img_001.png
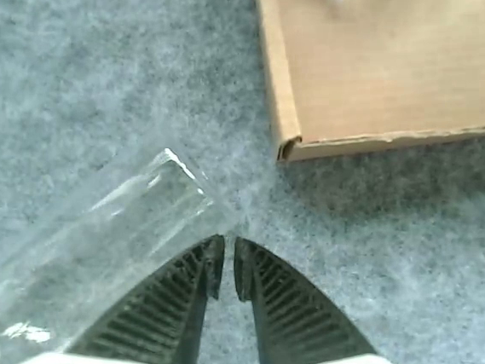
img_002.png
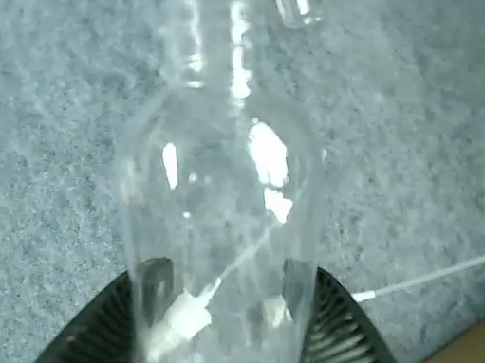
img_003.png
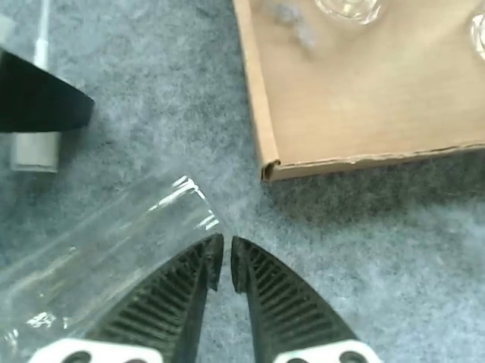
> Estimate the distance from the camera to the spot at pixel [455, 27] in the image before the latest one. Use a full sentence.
The camera sees the spot at pixel [455, 27] in the image before the latest one at a depth of 0.254 metres.
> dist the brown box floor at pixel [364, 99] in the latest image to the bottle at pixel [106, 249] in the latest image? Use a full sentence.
The bottle at pixel [106, 249] in the latest image lies at a distance from the brown box floor at pixel [364, 99] in the latest image of about 0.134 metres.
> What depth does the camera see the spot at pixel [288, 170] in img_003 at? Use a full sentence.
The camera is separated from the spot at pixel [288, 170] in img_003 by 0.123 metres.
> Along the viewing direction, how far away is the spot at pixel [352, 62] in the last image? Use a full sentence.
The spot at pixel [352, 62] in the last image lies at roughly 0.157 metres from the camera.
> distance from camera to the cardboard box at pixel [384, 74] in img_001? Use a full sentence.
The distance between the camera and the cardboard box at pixel [384, 74] in img_001 comes out to 0.146 metres.
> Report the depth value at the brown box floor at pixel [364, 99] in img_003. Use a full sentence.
The distance from the camera to the brown box floor at pixel [364, 99] in img_003 is 0.156 metres.
